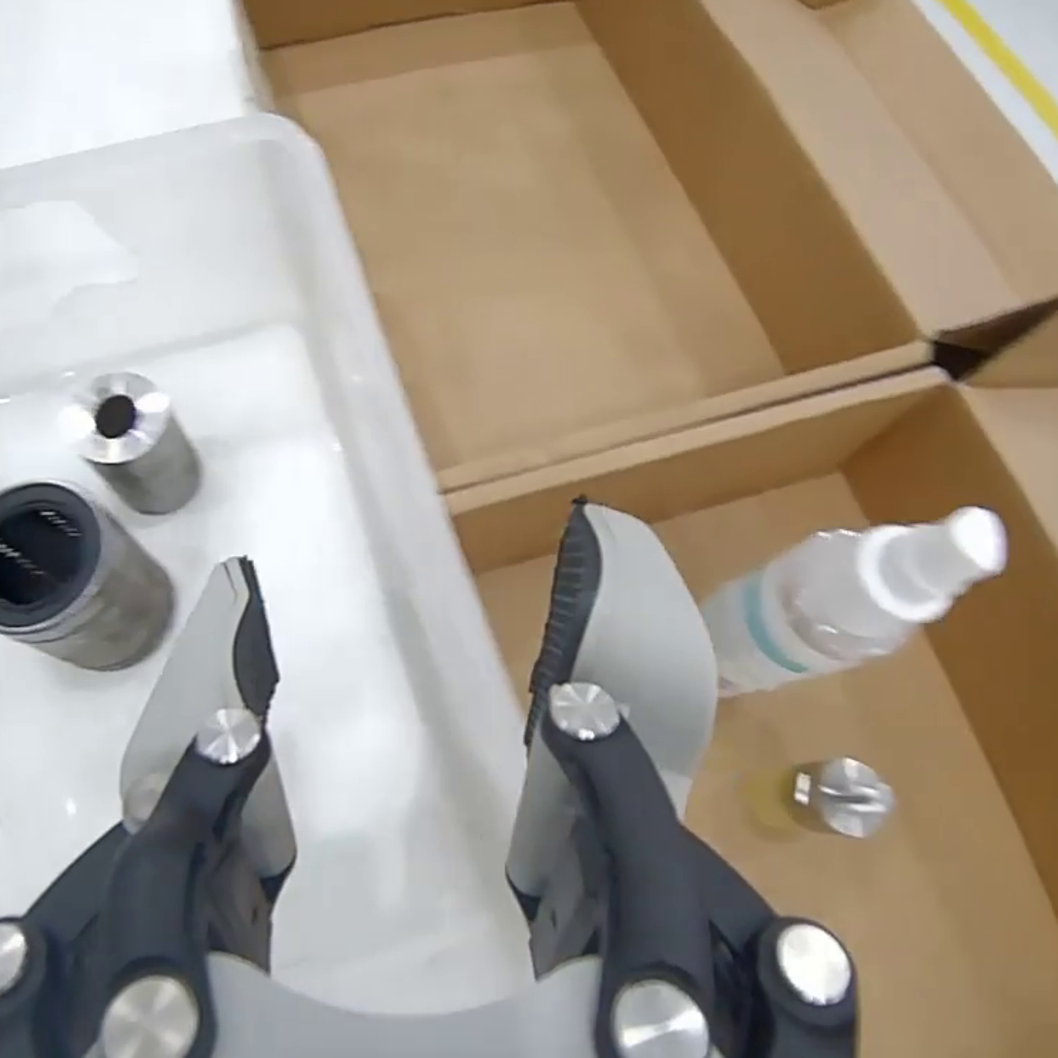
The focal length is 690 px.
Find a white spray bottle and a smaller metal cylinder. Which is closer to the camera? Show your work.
White spray bottle: at (847, 601), depth ≈ 17.5 cm
Smaller metal cylinder: at (134, 437), depth ≈ 24.5 cm
Depths: 17.5 < 24.5
Closer to the camera: white spray bottle
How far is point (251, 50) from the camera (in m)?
0.30
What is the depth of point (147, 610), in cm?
25.0
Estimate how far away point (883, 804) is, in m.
0.21
